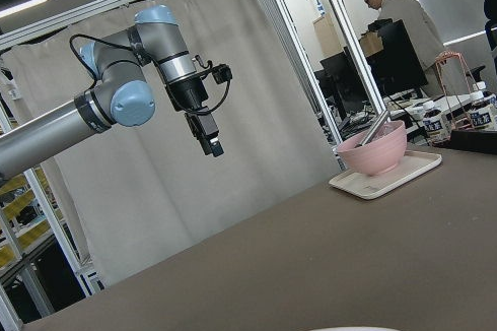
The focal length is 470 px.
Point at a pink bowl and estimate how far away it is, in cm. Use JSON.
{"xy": [382, 153], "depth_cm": 117.9}
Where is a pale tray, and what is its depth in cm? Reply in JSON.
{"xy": [367, 187], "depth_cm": 115.2}
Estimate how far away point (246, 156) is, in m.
1.966
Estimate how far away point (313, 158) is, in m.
2.020
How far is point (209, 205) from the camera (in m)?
1.924
